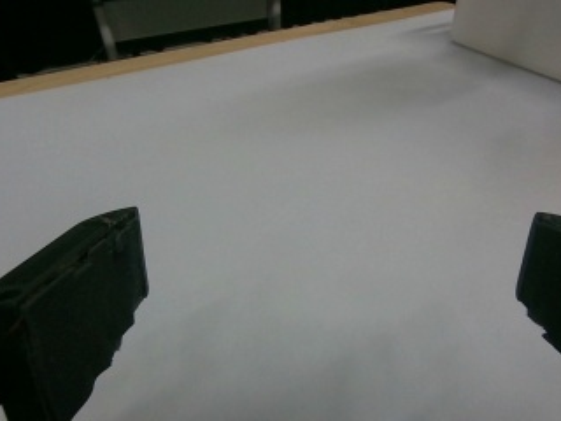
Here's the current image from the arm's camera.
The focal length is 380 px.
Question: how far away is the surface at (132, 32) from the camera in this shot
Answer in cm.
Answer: Depth: 158.3 cm.

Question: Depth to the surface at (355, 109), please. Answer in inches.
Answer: Its depth is about 12.8 in.

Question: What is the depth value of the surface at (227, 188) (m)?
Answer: Roughly 0.246 m.

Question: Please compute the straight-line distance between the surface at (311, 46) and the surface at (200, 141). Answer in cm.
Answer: The distance is about 22.7 cm.

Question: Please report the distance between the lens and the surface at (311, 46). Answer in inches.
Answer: The depth is 17.4 in.

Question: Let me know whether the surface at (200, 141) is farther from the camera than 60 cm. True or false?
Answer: False.

